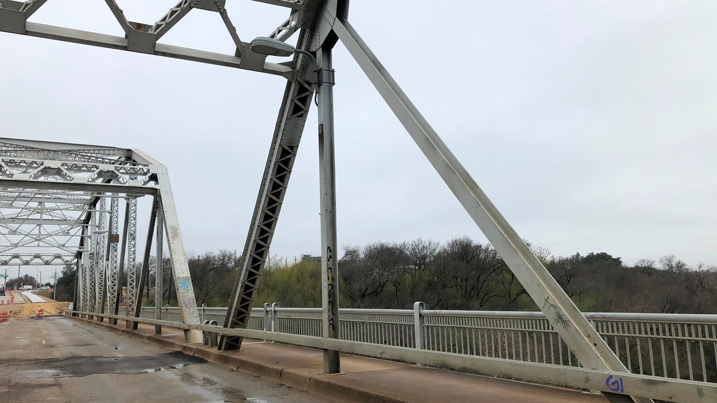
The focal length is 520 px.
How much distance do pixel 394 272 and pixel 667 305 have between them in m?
20.7

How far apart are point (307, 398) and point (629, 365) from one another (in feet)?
12.9

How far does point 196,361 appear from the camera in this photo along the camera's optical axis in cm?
1130

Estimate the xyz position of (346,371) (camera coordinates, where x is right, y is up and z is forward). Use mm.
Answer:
(-186, -2652, 8088)

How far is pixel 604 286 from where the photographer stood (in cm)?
4169

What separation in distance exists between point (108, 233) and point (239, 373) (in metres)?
26.9

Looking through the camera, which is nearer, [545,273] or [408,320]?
[545,273]

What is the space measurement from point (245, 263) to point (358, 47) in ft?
15.7

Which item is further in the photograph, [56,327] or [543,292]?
[56,327]

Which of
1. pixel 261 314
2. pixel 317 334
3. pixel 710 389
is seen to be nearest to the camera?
pixel 710 389

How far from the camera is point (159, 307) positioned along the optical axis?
58.6 ft

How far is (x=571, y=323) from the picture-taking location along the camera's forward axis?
156 inches

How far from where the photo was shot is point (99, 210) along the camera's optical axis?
1280 inches

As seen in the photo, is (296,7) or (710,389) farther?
(296,7)

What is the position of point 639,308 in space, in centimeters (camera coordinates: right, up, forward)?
(1912, -731, 3531)

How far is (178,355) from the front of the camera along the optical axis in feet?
41.9

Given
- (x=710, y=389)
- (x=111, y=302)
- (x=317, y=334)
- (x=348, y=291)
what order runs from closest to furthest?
(x=710, y=389), (x=317, y=334), (x=111, y=302), (x=348, y=291)

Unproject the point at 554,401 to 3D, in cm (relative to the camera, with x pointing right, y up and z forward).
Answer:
(208, -212, 551)

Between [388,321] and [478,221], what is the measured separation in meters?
5.51

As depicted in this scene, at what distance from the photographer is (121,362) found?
38.6 ft

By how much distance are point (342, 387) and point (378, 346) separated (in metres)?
1.00

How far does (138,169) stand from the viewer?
65.8 feet

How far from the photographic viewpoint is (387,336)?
9.67m
